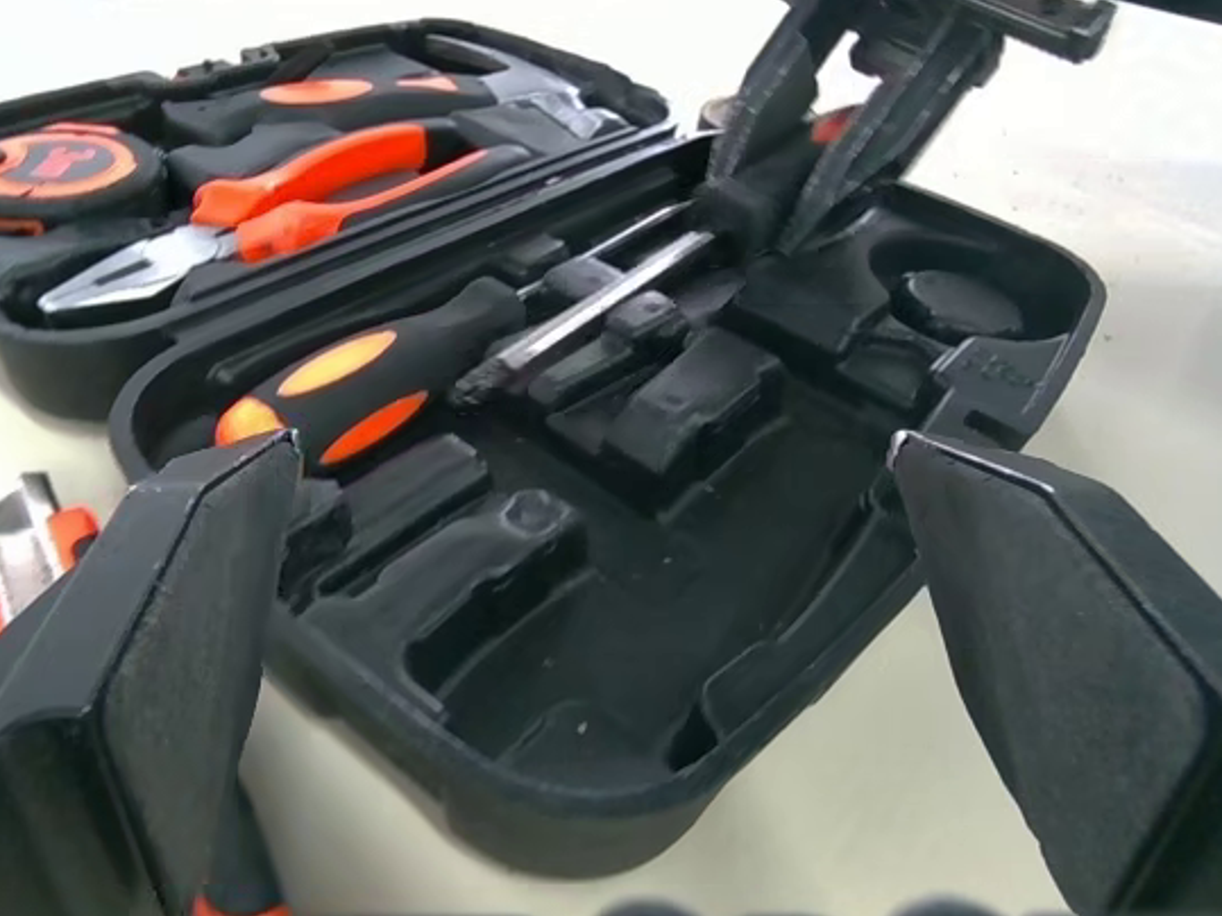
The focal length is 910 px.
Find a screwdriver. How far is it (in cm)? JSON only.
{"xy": [354, 391], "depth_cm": 19.4}
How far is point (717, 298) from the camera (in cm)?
25.1
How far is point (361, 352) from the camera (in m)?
0.202
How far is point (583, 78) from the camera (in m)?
0.353
